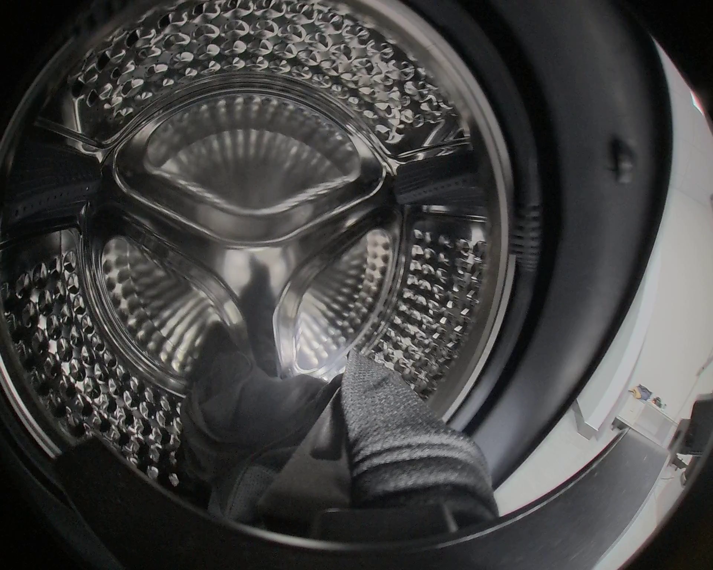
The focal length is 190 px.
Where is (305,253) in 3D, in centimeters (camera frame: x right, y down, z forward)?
(-6.2, -3.9, 23.5)

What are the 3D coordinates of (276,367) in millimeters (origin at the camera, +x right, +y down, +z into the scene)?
(-116, 122, 257)

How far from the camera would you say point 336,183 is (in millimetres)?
241

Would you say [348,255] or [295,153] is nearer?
[295,153]

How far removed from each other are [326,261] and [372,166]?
157 mm

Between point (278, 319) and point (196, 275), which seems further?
point (278, 319)

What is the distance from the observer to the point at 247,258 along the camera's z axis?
7.96 inches

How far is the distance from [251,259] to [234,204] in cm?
6.5

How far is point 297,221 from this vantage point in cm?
22.0

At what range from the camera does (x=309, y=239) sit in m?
0.23

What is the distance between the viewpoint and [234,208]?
0.18 meters

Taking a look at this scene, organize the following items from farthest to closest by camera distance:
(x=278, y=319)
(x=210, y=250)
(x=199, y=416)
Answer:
(x=278, y=319), (x=210, y=250), (x=199, y=416)

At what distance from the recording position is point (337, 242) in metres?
0.26

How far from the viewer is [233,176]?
0.18 m

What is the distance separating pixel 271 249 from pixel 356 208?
5.11 inches

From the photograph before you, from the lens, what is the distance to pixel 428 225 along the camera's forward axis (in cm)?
26.9

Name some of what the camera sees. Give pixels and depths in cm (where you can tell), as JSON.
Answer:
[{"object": "clothes", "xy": [237, 405]}, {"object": "drum", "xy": [244, 185], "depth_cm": 18.5}]
